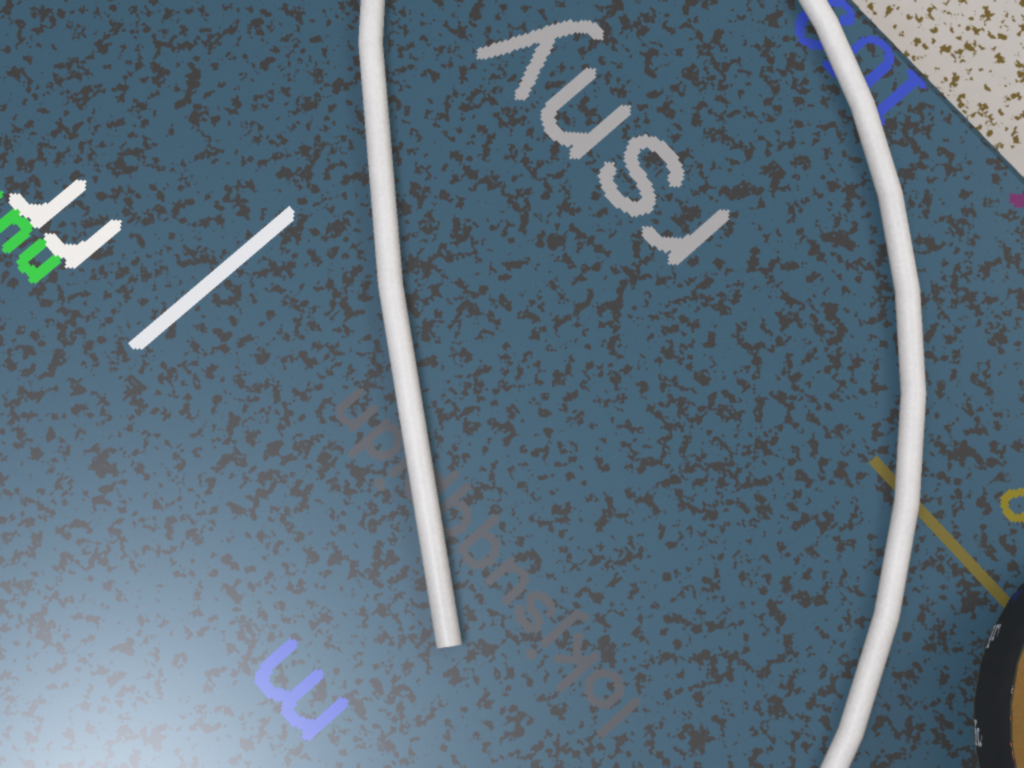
Of the spot at pixel [877, 17] and the spot at pixel [384, 233], the camera is closer to the spot at pixel [384, 233].
distance from the spot at pixel [877, 17] to the spot at pixel [855, 59] is roughly 100.3 cm
In this image, the depth of the spot at pixel [905, 410] is roughly 35.9 cm.
From the lens, the spot at pixel [855, 59] is about 37.2 cm away.
